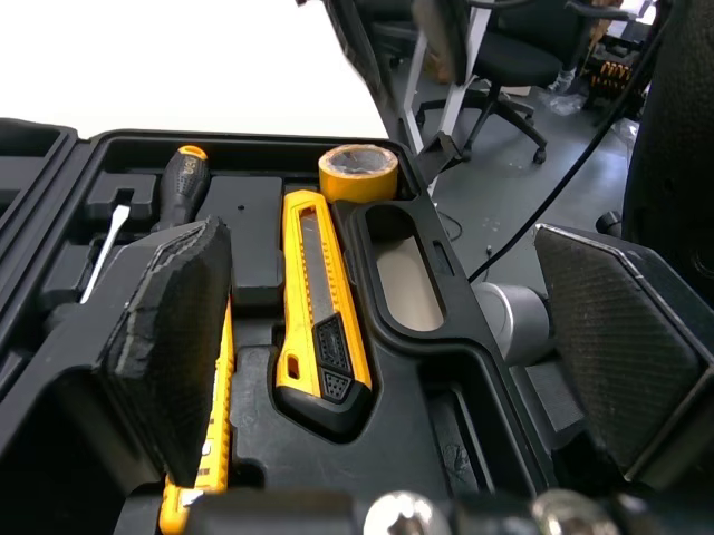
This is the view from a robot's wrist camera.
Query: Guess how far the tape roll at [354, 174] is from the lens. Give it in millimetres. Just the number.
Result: 248
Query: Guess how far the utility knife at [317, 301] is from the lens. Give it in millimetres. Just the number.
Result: 200
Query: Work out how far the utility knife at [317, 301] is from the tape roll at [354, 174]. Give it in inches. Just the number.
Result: 3.3
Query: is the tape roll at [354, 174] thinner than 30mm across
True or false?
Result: false
